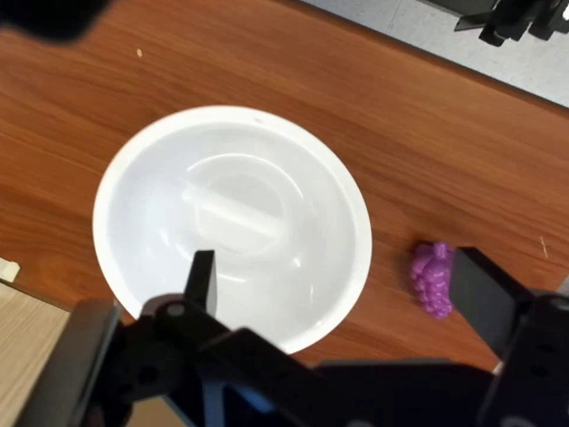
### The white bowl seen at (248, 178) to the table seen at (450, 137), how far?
~17.2 centimeters

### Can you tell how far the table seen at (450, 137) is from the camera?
~36.4 centimeters

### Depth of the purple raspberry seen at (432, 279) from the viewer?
~36.5 centimeters

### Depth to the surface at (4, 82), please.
~37.8 centimeters

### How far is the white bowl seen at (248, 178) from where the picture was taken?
~38.1 centimeters

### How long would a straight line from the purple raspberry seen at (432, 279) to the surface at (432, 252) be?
~2.4 centimeters

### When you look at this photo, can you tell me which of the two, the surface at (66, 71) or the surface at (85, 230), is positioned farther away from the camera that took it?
the surface at (85, 230)

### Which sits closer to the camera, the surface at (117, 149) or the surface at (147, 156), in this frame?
the surface at (147, 156)

